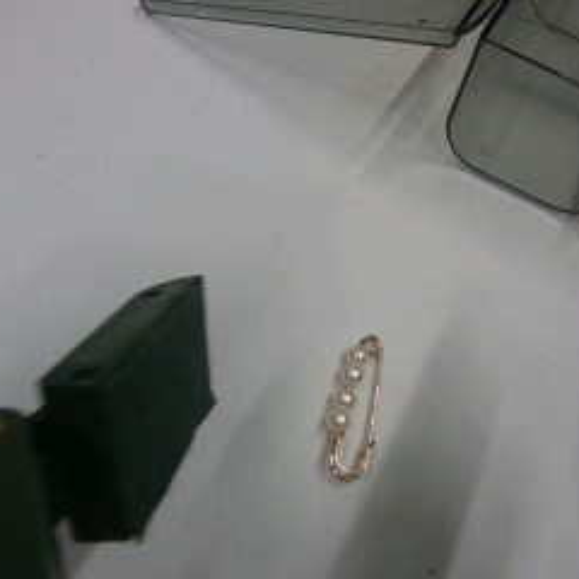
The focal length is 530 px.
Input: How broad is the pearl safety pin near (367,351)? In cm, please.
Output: My estimate is 1.2 cm.
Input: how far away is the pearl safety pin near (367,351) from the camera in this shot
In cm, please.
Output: Looks like 14.1 cm.
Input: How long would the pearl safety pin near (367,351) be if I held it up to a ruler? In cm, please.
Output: My estimate is 3.5 cm.
